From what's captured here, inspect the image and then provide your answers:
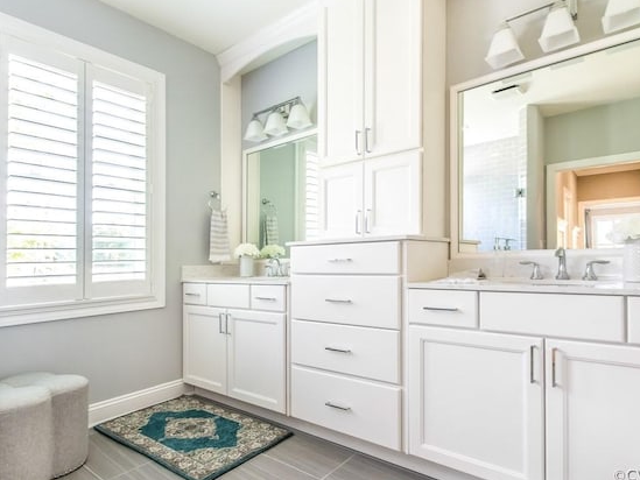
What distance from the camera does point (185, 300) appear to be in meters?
3.04

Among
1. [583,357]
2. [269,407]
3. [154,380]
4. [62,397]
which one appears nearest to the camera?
[583,357]

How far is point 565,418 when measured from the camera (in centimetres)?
149

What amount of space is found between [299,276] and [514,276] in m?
1.16

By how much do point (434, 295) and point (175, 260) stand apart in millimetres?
2027

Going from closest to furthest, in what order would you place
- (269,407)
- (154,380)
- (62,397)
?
(62,397) < (269,407) < (154,380)

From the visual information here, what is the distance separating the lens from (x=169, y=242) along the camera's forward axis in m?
2.98

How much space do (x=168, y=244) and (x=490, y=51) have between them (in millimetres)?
2435

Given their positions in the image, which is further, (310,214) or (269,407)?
(310,214)

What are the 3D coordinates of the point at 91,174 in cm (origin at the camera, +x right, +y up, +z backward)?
(-146, 42, -254)

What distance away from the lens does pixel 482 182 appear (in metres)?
2.23

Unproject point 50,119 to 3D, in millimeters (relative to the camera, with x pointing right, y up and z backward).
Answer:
(-1605, 719, -2353)

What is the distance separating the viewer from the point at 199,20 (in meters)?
2.87

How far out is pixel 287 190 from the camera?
10.3ft

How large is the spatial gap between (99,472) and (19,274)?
1.16 m

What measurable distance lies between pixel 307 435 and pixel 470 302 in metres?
1.28

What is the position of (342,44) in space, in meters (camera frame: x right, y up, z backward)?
(0.13, 1.18, -2.40)

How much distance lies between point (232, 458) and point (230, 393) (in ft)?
2.03

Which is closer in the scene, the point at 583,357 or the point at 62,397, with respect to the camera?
the point at 583,357

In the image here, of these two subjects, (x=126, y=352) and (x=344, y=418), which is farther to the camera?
(x=126, y=352)

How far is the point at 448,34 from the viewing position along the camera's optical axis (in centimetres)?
234

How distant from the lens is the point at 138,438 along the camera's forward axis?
227 cm

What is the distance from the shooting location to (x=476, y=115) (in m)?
2.26
